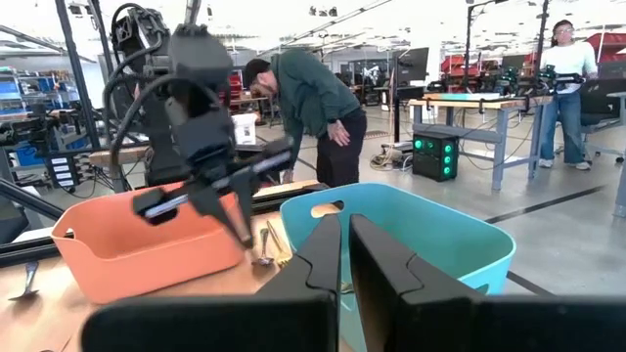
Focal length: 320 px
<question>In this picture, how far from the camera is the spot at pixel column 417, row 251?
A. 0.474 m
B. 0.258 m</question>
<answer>A. 0.474 m</answer>
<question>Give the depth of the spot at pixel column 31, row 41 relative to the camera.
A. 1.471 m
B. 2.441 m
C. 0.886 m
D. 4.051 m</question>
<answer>D. 4.051 m</answer>
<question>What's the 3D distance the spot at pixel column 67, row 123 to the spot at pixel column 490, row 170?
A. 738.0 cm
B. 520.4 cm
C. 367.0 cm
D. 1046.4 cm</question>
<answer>C. 367.0 cm</answer>
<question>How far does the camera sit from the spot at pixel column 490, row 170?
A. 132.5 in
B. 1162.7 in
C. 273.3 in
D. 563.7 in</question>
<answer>A. 132.5 in</answer>
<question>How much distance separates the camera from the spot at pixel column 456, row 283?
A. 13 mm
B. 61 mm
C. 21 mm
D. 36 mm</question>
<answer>B. 61 mm</answer>
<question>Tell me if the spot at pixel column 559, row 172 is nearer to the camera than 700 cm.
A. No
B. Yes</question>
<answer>B. Yes</answer>
